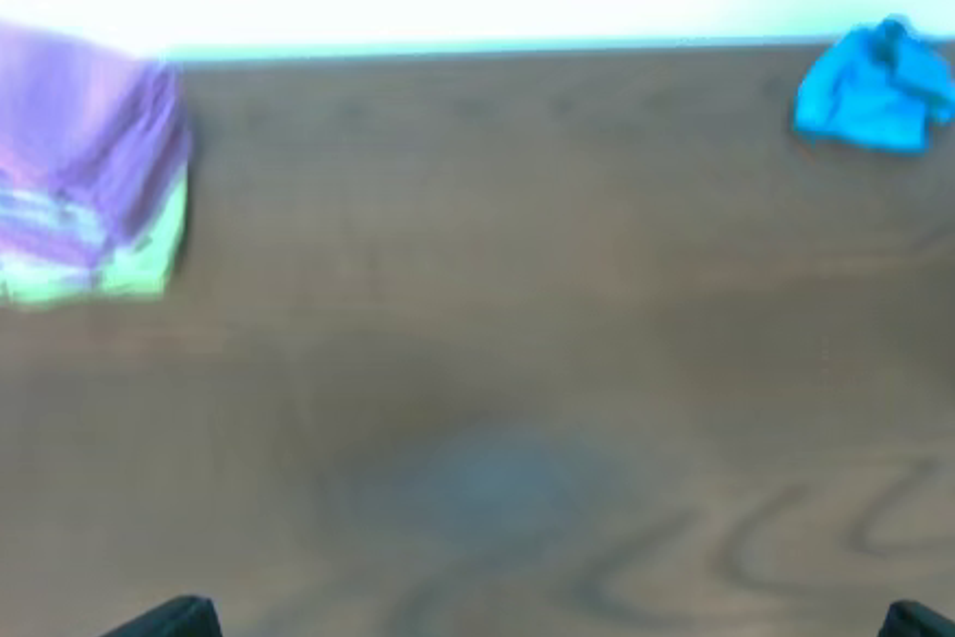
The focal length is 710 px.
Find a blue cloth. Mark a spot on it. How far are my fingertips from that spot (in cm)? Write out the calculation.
Where the fingertips would meet: pixel (534, 636), depth ≈ 9.5 cm
Blue cloth: pixel (877, 90), depth ≈ 72.1 cm
Forward = object depth - fingertip depth = 72.1 - 9.5 = 62.6 cm
Right of the fingertips ≈ 34.5 cm
Down from the fingertips ≈ -33.6 cm
Distance = √(forward² + right² + down²) = √(62.6² + 34.5² + (-33.6)²) = 79.0 cm
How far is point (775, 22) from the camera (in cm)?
81.5
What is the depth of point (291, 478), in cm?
45.0
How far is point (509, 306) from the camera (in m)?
0.549
